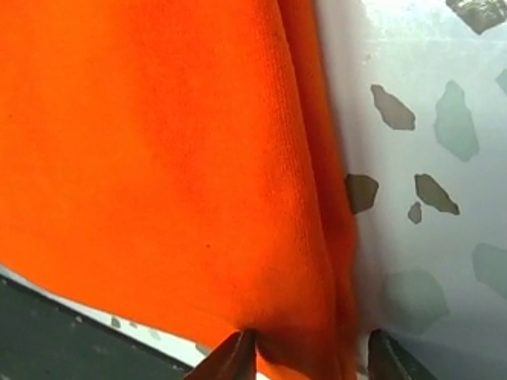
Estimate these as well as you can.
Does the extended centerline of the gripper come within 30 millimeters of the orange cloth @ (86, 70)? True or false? False
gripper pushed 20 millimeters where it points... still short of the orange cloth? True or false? True
